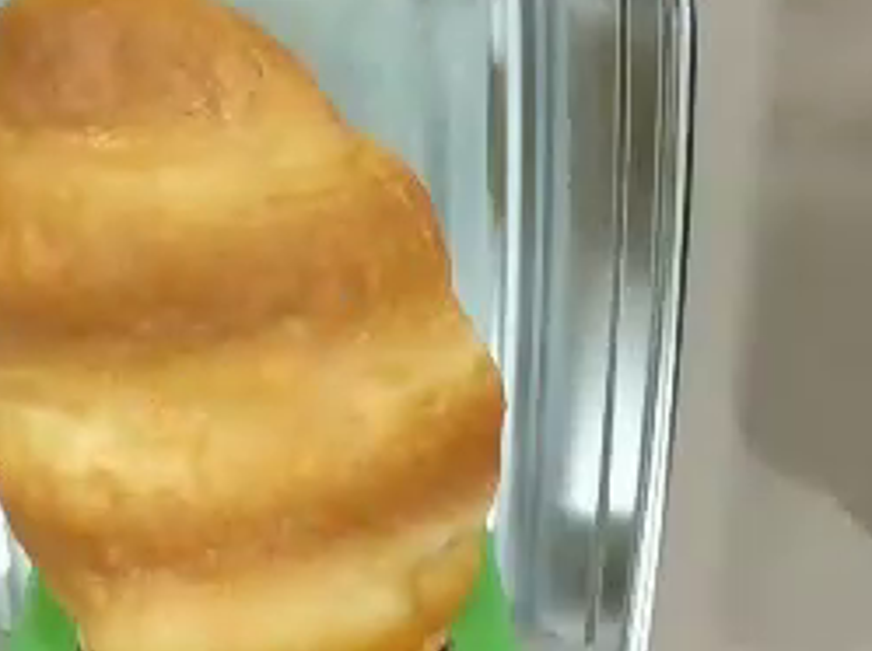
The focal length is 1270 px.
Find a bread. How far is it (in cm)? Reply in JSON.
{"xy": [236, 393], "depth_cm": 10.1}
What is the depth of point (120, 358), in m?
0.101
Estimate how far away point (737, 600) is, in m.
0.271
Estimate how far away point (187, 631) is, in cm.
10.2
